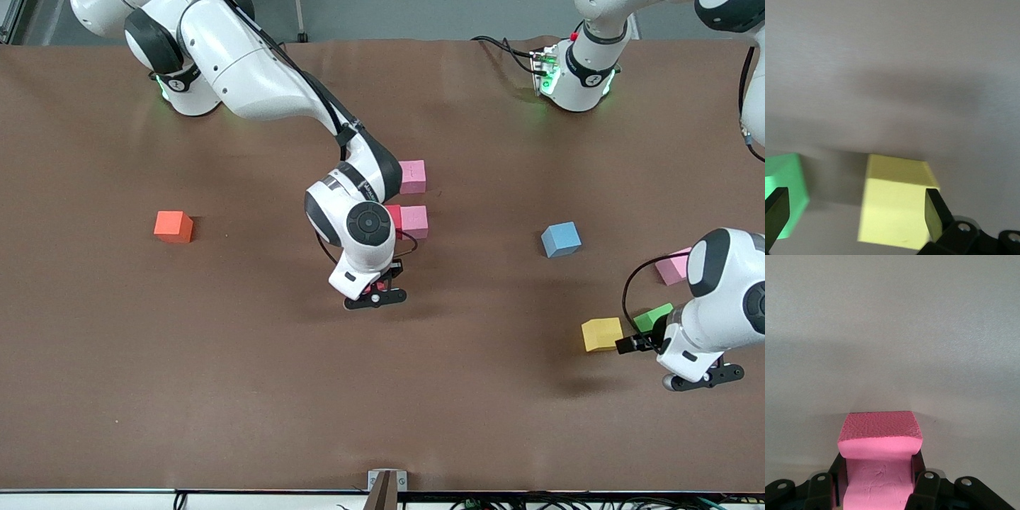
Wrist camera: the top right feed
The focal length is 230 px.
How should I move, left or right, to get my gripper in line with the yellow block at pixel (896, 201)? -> right
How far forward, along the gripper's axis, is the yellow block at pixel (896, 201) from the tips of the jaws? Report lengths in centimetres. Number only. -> 3.2
